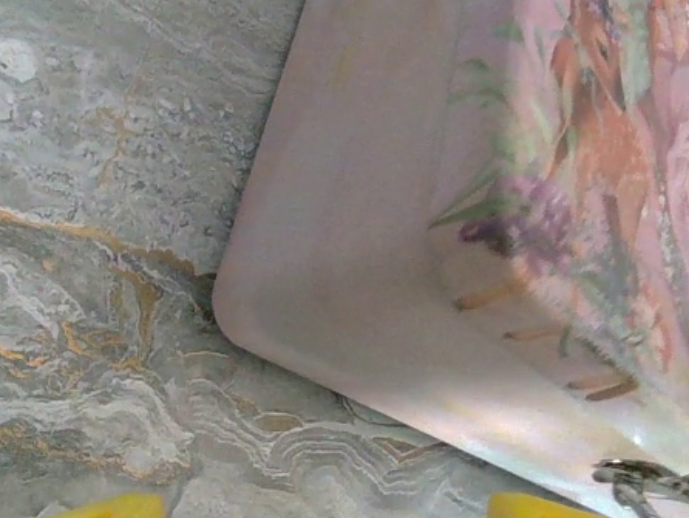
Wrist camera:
What distance separates the hasp near x=649, y=477 from the spot at x=91, y=228 in cm? No need to be exact. Use a full sentence. The real-world distance between the hasp near x=649, y=477 and the spot at x=91, y=228 is approximately 16 cm.
In the actual world, the spot at x=59, y=299 is how far from the spot at x=172, y=112 in cm? No need to be exact. Use a full sentence. A string stretched from the spot at x=59, y=299 to the spot at x=172, y=112 would measure 6 cm.
What is the depth value of the hasp near x=649, y=477 in cm? No need to be exact. Use a full sentence. Seen from the camera, the hasp near x=649, y=477 lies at a depth of 16 cm.
Estimate how far from the lens the spot at x=172, y=112 is. (Unit: cm) No need to be exact. Use a full sentence. The distance between the camera and the spot at x=172, y=112 comes out to 17 cm.
Estimate the distance between the camera and the spot at x=388, y=39. (Unit: cm) No need to be exact. Use a full sentence. The distance between the camera and the spot at x=388, y=39 comes out to 14 cm.
camera to the spot at x=50, y=365 distance pls
(Unit: cm) No need to be exact. Use a full sentence. The camera is separated from the spot at x=50, y=365 by 13 cm.
which one is more distant the spot at x=529, y=234 or the spot at x=59, y=299
Use a full sentence. Looking at the spot at x=529, y=234 and the spot at x=59, y=299, the one further back is the spot at x=59, y=299.
